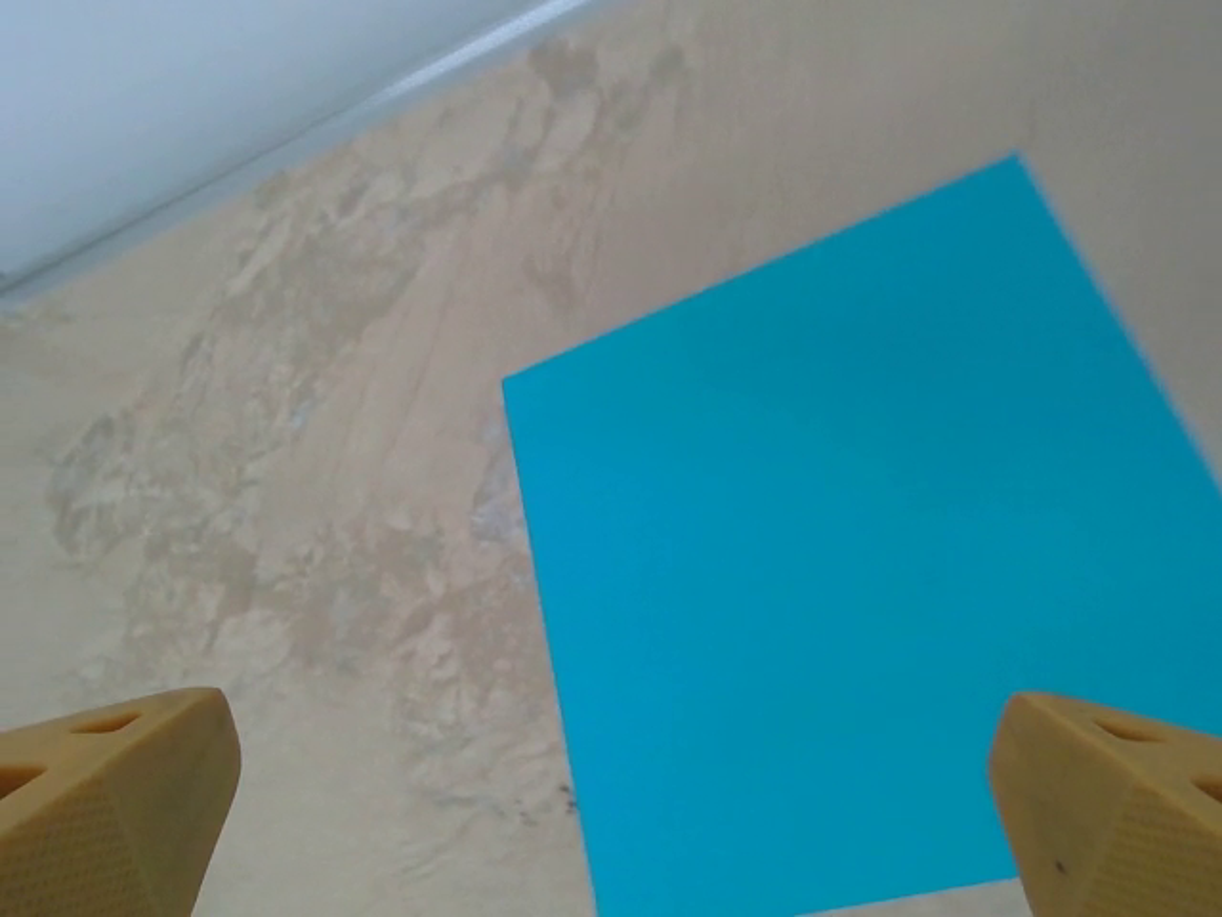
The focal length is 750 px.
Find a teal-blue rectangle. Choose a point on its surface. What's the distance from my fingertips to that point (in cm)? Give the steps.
Where the fingertips would meet: at (612, 725), depth ≈ 9.4 cm
Teal-blue rectangle: at (881, 488), depth ≈ 22.7 cm
Ahead = object depth − fingertip depth = 22.7 − 9.4 = 13.3 cm
Right of the fingertips ≈ 8.2 cm
Down from the fingertips ≈ -2.4 cm
Distance = √(ahead² + right² + down²) = √(13.3² + 8.2² + (-2.4)²) = 15.8 cm
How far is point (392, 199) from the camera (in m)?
0.361
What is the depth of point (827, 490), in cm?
23.3
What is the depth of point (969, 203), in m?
0.243
